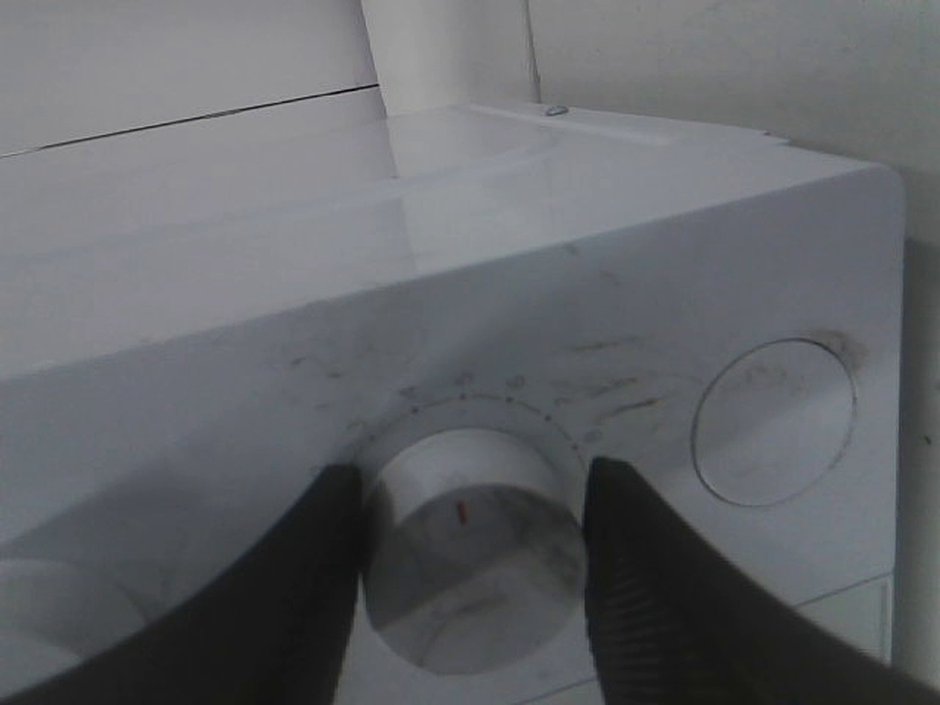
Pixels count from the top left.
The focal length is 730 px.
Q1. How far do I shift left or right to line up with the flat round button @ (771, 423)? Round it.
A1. 6 centimetres to the right

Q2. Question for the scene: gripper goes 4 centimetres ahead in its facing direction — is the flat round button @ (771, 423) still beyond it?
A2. no

